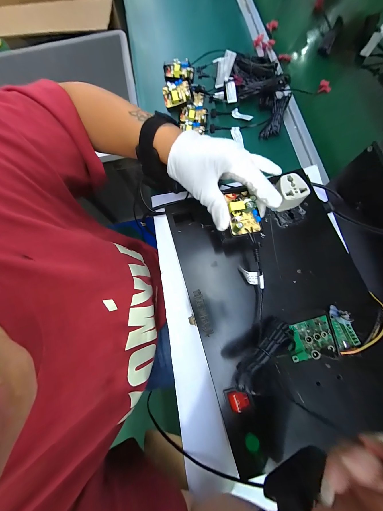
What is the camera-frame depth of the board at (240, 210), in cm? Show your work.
Opposite edges: (240, 192), (247, 234)
Actual size across the view ≈ 4.9 cm
Size in the image = √((247 − 240)² + (234 − 192)²) = 43 px
Focal length ≈ 180 px
Distance from the camera = focal length × actual size / size in the image = 180 × 4.9 / 43 = 20.5 cm
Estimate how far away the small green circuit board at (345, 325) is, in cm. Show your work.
Opposite edges: (333, 305), (348, 349)
Actual size across the view ≈ 5.6 cm
Size in the image = √((348 − 333)² + (349 − 305)²) = 46 px
Distance from the camera = focal length × actual size / size in the image = 180 × 5.6 / 46 = 21.9 cm
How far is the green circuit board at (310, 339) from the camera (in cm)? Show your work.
Opposite edges: (290, 354), (335, 345)
Actual size across the view ≈ 5.6 cm
Size in the image = √((335 − 290)² + (354 − 345)²) = 46 px
Distance from the camera = focal length × actual size / size in the image = 180 × 5.6 / 46 = 21.9 cm
